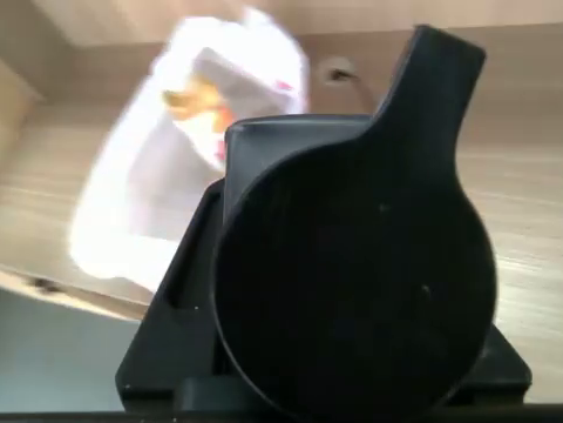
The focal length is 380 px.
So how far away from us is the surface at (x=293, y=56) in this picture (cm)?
about 50.7 centimeters
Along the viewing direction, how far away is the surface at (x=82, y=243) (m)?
about 0.421 meters
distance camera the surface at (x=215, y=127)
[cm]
about 48.7 centimeters
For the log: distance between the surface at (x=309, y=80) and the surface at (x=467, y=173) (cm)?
about 25.3 centimeters
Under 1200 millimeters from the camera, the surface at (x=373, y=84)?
yes
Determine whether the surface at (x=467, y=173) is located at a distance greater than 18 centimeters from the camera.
yes
